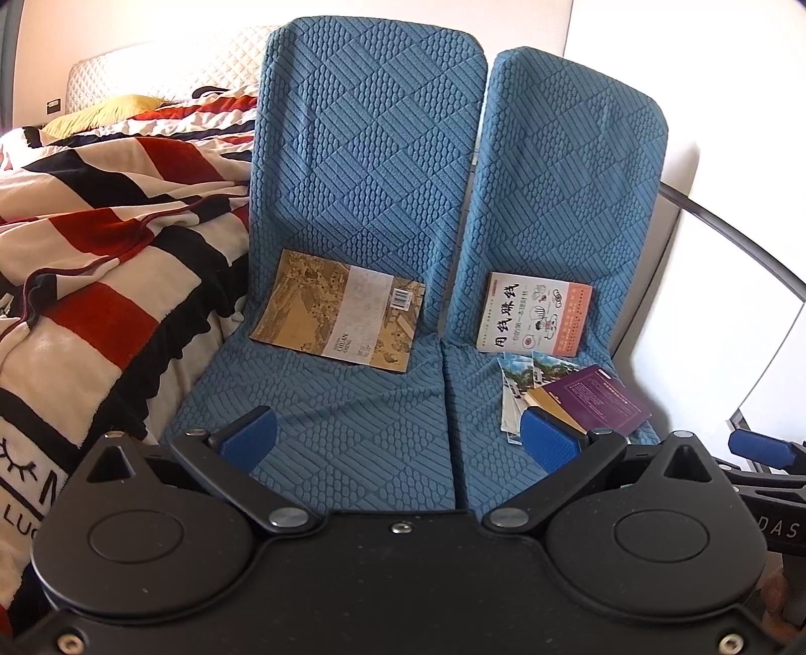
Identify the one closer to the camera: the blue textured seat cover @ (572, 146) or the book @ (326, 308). the blue textured seat cover
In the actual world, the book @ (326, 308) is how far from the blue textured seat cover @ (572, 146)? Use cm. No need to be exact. ~48 cm
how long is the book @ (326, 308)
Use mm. ~264 mm
